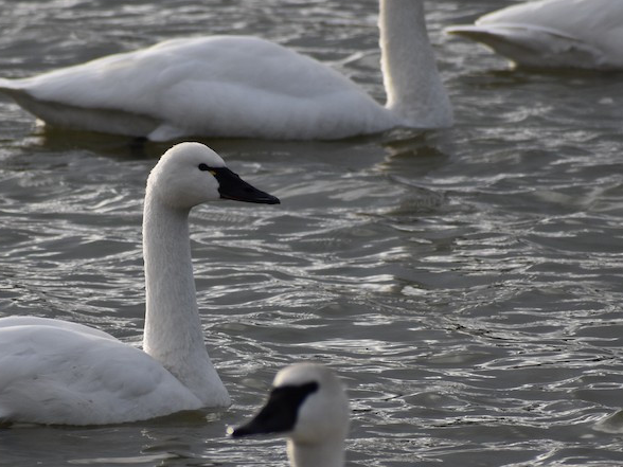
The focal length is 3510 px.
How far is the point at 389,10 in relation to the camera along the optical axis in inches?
912

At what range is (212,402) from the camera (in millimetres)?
14468

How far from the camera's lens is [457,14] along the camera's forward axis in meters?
28.2

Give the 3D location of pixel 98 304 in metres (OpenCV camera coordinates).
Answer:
(-1.03, 0.34, 16.96)

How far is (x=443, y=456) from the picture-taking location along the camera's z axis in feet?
44.5

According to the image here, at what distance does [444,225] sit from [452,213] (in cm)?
40

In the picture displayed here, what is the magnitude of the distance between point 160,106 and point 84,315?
5.05 meters

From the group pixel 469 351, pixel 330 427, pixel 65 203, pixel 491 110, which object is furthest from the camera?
pixel 491 110

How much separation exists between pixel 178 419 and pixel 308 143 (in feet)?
26.9

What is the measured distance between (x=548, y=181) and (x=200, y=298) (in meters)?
4.07

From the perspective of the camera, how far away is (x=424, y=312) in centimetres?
1691

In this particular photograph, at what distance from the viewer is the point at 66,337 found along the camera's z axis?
1383 centimetres

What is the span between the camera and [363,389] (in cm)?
1497

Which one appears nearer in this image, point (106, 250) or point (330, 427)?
point (330, 427)

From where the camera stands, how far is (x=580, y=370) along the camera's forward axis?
15.3 meters

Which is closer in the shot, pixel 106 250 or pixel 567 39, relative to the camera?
pixel 106 250

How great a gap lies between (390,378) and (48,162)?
21.9 ft

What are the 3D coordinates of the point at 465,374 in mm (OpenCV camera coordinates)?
(672, 615, 15318)

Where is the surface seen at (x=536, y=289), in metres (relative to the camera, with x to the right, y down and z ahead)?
(1.11, 0.28, 17.34)

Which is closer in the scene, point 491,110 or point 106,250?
point 106,250

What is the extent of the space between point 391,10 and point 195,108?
6.88ft

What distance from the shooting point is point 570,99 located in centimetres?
2445

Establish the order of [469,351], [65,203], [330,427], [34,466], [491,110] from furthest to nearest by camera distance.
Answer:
[491,110], [65,203], [469,351], [34,466], [330,427]
